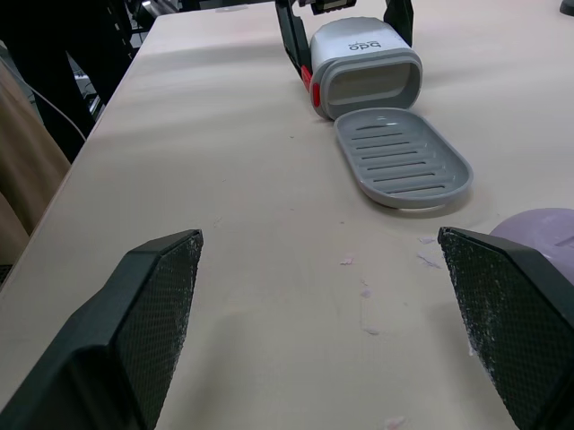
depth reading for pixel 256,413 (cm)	10
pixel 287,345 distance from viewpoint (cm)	11
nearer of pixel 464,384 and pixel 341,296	pixel 464,384
